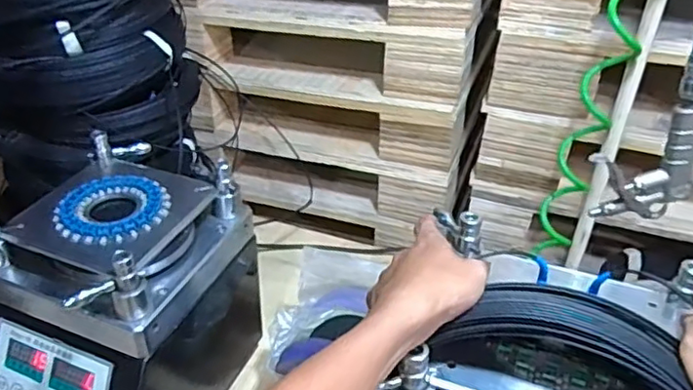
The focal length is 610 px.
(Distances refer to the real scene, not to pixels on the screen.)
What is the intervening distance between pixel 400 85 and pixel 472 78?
0.489ft

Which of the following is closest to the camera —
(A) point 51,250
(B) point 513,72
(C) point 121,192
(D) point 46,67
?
(A) point 51,250

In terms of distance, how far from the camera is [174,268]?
609 mm

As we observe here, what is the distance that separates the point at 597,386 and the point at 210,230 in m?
0.39

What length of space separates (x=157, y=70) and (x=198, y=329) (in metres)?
0.40

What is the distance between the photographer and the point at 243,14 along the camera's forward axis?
1.02 m

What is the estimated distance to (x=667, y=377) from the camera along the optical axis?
419 mm

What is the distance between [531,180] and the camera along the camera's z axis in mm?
971

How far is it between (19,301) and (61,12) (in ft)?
1.35

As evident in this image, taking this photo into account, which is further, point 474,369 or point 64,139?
point 64,139

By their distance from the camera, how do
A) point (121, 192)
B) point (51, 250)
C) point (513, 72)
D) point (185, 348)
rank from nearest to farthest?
1. point (51, 250)
2. point (121, 192)
3. point (185, 348)
4. point (513, 72)

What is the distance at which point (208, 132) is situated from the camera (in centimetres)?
117.0

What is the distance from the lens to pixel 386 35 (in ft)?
3.17

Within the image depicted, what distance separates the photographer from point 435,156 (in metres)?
1.05

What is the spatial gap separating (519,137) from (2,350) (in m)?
0.75

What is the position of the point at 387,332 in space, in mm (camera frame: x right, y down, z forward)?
(24, 84, 379)

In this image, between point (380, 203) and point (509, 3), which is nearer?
point (509, 3)

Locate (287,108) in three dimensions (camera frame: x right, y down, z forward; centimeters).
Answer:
(-11.3, -15.9, 113.1)

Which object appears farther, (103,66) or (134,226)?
(103,66)

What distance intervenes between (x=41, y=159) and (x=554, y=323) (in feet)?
2.30

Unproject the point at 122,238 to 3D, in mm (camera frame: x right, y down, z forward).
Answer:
(-221, 43, 580)

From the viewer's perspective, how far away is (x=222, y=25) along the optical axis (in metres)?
1.10

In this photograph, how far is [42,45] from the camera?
79.9 cm
